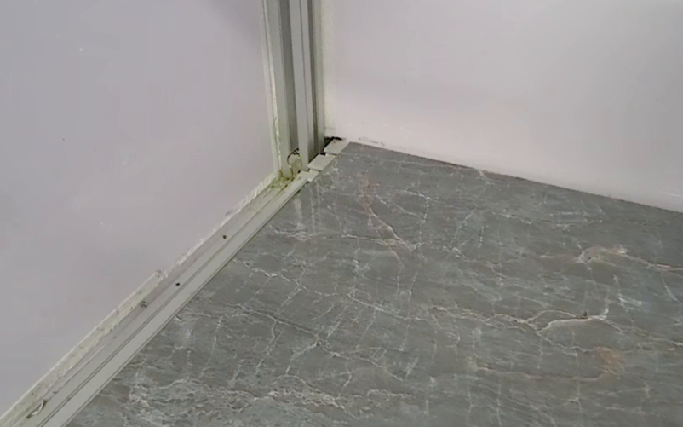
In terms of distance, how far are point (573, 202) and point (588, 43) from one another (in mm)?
98

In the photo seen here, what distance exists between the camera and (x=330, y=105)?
0.515 m

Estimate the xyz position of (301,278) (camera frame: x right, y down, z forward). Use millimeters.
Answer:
(-23, 37, 337)

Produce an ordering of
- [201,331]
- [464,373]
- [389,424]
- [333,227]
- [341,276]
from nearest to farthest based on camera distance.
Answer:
[389,424] < [464,373] < [201,331] < [341,276] < [333,227]

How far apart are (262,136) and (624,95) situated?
0.891 ft

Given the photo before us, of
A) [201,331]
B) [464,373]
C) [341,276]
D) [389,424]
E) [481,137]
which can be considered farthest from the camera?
[481,137]

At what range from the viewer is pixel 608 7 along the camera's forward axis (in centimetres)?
39.3

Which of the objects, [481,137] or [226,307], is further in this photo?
[481,137]

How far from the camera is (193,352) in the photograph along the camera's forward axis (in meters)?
0.289

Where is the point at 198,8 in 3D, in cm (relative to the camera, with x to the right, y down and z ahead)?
(-9.3, -12.0, 40.2)

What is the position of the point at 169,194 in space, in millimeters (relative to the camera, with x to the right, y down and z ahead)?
(-118, -9, 403)

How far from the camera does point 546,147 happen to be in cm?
44.3

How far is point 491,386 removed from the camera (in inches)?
10.44

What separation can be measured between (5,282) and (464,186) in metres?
0.295

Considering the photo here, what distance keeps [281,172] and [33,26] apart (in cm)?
24.2

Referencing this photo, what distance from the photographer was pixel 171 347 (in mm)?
293

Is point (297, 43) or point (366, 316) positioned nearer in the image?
point (366, 316)

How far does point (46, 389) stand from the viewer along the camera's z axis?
325 millimetres

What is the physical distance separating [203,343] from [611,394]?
0.667 ft

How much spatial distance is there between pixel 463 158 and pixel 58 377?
1.083 feet

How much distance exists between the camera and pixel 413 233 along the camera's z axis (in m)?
0.375

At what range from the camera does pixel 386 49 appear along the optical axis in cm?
47.2

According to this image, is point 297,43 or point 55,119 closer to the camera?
point 55,119
